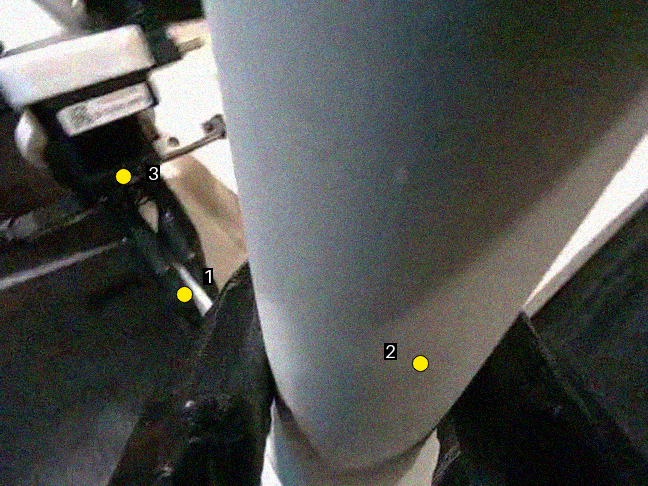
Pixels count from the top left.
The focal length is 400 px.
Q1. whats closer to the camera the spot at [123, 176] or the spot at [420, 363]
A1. The spot at [420, 363].

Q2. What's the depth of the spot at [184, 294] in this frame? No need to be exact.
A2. 227 millimeters.

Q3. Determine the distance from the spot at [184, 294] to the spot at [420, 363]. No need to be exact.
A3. 190 millimeters.

